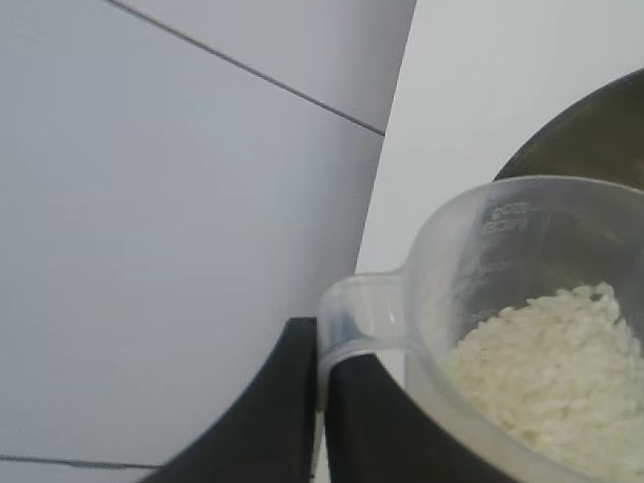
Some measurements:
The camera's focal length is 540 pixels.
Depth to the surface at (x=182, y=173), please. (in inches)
18.2 in.
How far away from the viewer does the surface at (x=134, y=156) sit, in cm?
43.9 cm.
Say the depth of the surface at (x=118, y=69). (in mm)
413 mm.
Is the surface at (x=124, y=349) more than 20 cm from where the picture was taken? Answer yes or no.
Yes.
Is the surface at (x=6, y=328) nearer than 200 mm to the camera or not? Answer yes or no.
No.
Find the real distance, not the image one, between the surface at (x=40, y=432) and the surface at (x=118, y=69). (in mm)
308 mm.
